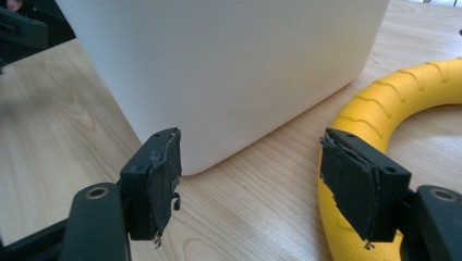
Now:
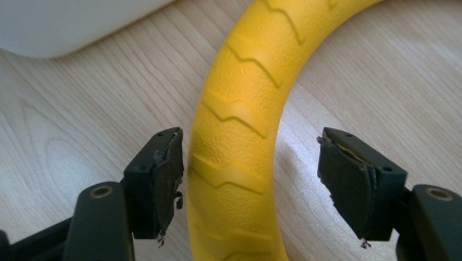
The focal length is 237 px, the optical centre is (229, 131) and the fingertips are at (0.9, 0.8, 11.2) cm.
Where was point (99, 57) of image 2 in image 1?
[221, 173]
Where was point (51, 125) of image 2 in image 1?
[188, 228]
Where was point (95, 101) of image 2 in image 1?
[222, 205]
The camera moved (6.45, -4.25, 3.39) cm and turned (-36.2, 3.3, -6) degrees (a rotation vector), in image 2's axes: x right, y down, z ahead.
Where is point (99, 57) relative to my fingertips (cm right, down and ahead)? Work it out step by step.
In image 1: (221, 173)
Lens distortion: small
Without the rotation = (221, 173) rotated by (36.2, -3.3, 6) degrees = (209, 13)
Parallax in x = 209 - 99 = 110 px
Pixels from centre = 209 - 229 = -20 px
Depth = (focal length · move right - pixels from centre · move ahead) / parallax = (237 · 6.45 - (-20) · 3.39) / 110 = (1528.65 - (-67.8)) / 110 = 1596.45 / 110 = 14.5 cm
Right of the camera = (x - centre x) · depth / focal length = (99 - 229) · 14.5 / 237 = -8.0 cm
Down from the camera = (y - centre y) · depth / focal length = (57 - 131) · 14.5 / 237 = -4.5 cm
From the fingertips = (right, down, depth) - fingertips = (-8.0, -4.5, 14.5) - (0.9, 0.8, 11.2) = (-8.9, -5.3, 3.3) cm
Between the fingers? no
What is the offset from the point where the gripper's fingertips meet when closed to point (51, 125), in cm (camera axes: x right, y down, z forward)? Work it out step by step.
In image 1: (188, 228)
Lens distortion: small
Without the rotation = (188, 228) rotated by (36.2, -3.3, 6) degrees = (174, 67)
Parallax in x = 174 - 51 = 123 px
Pixels from centre = 174 - 229 = -55 px
Depth = (focal length · move right - pixels from centre · move ahead) / parallax = (237 · 6.45 - (-55) · 3.39) / 123 = (1528.65 - (-186.45)) / 123 = 1715.1 / 123 = 13.9 cm
Right of the camera = (x - centre x) · depth / focal length = (51 - 229) · 13.9 / 237 = -10.4 cm
Down from the camera = (y - centre y) · depth / focal length = (125 - 131) · 13.9 / 237 = -0.4 cm
From the fingertips = (right, down, depth) - fingertips = (-10.4, -0.4, 13.9) - (0.9, 0.8, 11.2) = (-11.3, -1.2, 2.7) cm
Between the fingers? no
